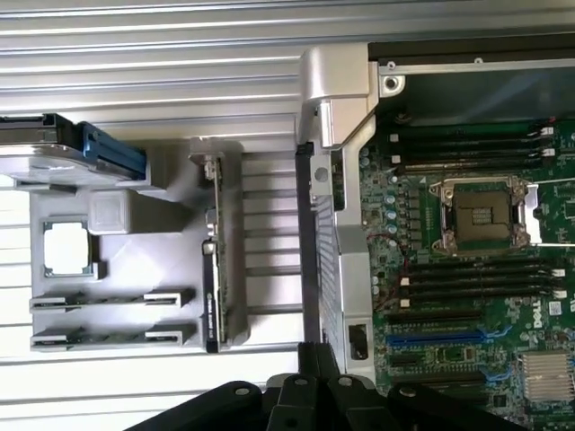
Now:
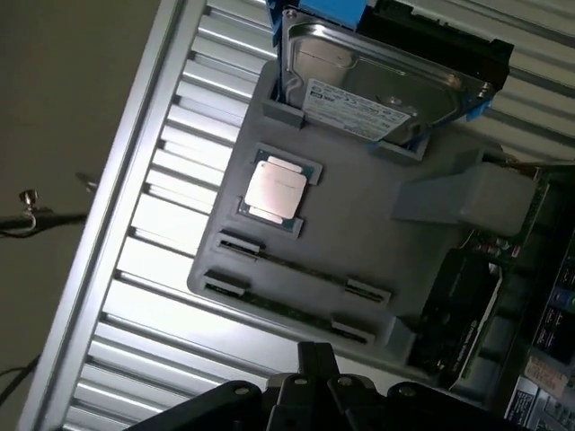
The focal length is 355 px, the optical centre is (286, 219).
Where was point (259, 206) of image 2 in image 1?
[58, 266]
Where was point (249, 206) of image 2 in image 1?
[51, 269]
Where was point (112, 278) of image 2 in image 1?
out of view
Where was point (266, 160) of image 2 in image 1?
[50, 228]
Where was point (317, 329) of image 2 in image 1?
[136, 343]
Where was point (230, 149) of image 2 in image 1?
[28, 229]
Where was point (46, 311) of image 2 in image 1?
hidden
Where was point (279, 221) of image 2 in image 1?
[80, 271]
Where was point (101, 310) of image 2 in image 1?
out of view
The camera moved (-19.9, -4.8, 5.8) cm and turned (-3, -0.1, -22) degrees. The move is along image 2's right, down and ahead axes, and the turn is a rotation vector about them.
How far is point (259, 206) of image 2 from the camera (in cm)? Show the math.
In image 1: (58, 266)
Lens distortion: small
With the camera's turn undone = (58, 266) rotated by (3, 0.1, 22) degrees = (61, 159)
Shift in x = 61 - 259 = -198 px
Pixels from centre = 61 - 286 = -225 px
Depth = (focal length * move right - pixels from centre * move ahead) / shift = (355 * (-19.9) - (-225) * 5.8) / (-198) = (-7064.5 - (-1305)) / (-198) = -5759.5 / (-198) = 29.1 cm
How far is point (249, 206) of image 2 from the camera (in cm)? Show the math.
In image 1: (51, 269)
Lens distortion: small
With the camera's turn undone = (51, 269) rotated by (3, 0.1, 22) degrees = (54, 159)
Shift in x = 54 - 249 = -195 px
Pixels from centre = 54 - 286 = -232 px
Depth = (focal length * move right - pixels from centre * move ahead) / shift = (355 * (-19.9) - (-232) * 5.8) / (-195) = (-7064.5 - (-1345.6)) / (-195) = -5718.9 / (-195) = 29.3 cm
